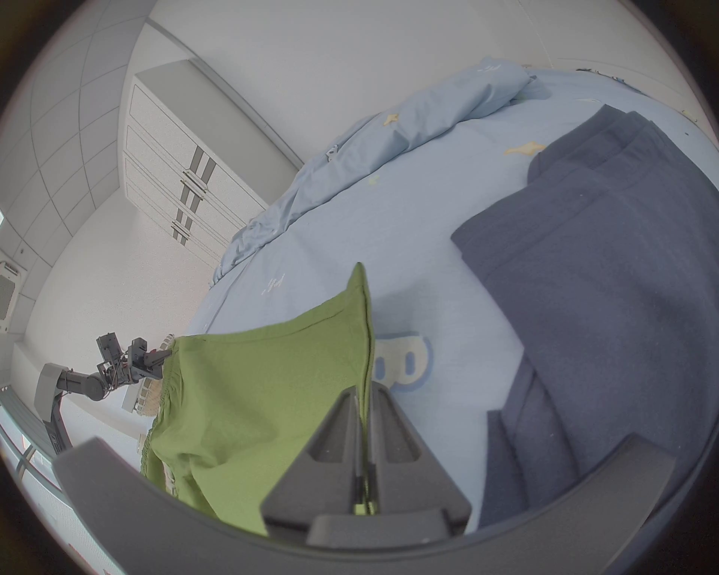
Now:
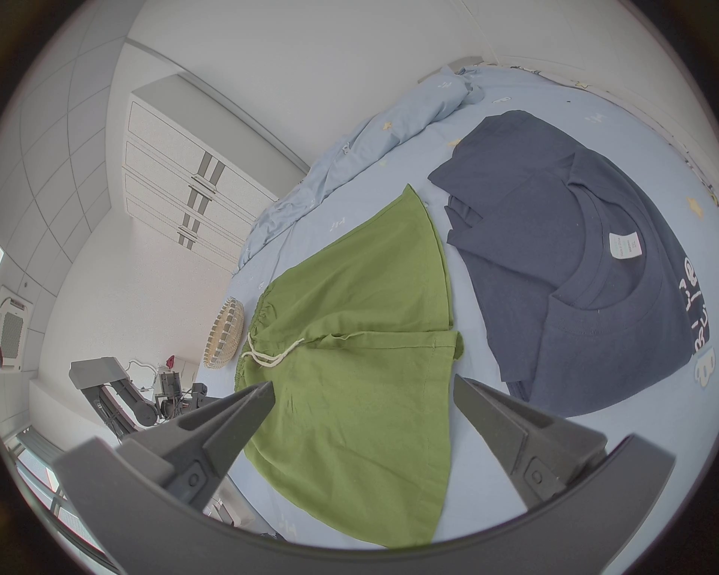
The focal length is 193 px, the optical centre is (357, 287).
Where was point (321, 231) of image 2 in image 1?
[259, 285]
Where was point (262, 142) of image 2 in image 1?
[265, 141]
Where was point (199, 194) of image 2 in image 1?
[191, 191]
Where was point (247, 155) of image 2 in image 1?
[243, 154]
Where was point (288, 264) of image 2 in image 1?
[223, 318]
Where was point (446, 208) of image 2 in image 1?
[497, 434]
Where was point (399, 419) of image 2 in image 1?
out of view
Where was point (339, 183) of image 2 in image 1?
[310, 205]
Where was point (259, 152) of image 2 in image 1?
[259, 152]
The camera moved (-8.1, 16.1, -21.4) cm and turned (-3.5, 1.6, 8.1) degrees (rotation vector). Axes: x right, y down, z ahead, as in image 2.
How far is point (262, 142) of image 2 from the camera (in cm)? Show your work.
In image 1: (265, 141)
Lens distortion: too large to triangulate
Depth by eye ≈ 127.8 cm
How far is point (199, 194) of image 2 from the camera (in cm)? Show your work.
In image 1: (191, 191)
Lens distortion: too large to triangulate
Depth by eye ≈ 123.0 cm
